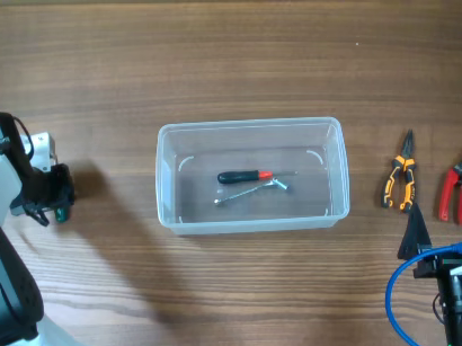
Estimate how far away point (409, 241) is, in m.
0.731
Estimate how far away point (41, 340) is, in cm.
53.4
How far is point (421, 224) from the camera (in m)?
0.701
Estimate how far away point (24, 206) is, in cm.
83.4
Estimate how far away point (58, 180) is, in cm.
83.9
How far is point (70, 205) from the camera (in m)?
0.856
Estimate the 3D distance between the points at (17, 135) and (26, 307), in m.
0.374
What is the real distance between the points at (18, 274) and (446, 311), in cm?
52.3
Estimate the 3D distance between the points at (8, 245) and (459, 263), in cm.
54.3
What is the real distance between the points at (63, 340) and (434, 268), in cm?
47.3
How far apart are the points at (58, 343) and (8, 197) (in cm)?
18.3
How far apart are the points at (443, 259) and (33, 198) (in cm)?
59.6
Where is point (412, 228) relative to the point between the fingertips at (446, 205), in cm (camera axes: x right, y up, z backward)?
-5.2, -3.2, 1.0
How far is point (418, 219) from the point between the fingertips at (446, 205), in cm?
6.4
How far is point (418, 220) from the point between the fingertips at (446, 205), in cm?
6.5
